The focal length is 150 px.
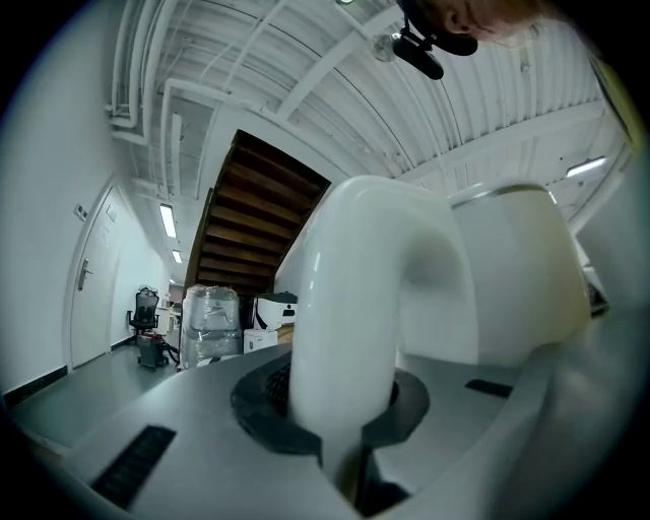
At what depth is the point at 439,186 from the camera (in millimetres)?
2040

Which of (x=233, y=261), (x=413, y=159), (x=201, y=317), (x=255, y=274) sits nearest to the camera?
(x=201, y=317)

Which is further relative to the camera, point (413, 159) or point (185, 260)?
point (185, 260)

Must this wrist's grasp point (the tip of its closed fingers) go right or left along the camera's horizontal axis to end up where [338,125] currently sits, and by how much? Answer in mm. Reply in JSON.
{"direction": "right", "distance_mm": 136}

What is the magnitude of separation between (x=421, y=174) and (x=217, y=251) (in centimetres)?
303.5

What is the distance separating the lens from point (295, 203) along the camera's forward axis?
6.555 feet

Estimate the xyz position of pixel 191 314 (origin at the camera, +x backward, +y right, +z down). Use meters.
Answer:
(-1.144, -1.271, 0.508)

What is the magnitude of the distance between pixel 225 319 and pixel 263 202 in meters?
1.455

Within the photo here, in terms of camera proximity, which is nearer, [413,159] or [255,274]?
[413,159]

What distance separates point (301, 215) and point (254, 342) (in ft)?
5.771

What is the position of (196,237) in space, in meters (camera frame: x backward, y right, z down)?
(-2.032, -2.067, -0.386)

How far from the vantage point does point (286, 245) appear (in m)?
2.431

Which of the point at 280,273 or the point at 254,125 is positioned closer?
the point at 254,125

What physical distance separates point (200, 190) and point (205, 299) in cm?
154.5

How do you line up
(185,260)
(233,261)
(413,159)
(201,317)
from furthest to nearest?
(185,260), (233,261), (413,159), (201,317)

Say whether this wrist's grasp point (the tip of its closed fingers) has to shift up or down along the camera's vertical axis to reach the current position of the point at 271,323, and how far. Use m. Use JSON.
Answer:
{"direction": "down", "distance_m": 0.623}

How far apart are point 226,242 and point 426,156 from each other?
3.018 meters

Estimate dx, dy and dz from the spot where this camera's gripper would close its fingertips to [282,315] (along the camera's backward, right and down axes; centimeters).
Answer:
(-158.7, -50.0, 58.0)

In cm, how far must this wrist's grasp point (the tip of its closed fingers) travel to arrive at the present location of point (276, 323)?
153.1

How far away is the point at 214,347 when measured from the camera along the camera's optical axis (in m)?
1.218

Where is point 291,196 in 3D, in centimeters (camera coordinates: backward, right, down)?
(-190.0, -43.4, -84.8)

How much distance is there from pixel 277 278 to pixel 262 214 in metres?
1.326

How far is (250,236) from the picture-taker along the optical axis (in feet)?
6.845

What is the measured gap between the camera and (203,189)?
169.4 cm

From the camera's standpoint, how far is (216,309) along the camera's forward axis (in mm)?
1316

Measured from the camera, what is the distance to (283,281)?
2675mm

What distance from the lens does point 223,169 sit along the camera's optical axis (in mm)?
1312
